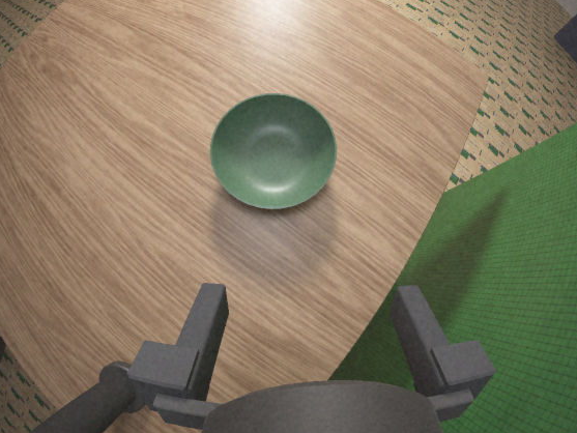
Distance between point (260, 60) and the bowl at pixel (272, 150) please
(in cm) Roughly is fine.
19 cm
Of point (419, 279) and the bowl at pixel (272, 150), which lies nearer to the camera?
The bowl at pixel (272, 150)
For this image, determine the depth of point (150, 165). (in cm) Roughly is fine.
43 cm
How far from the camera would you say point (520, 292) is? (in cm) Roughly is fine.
39 cm
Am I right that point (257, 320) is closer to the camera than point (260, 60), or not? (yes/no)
Yes
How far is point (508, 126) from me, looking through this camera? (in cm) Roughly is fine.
119 cm
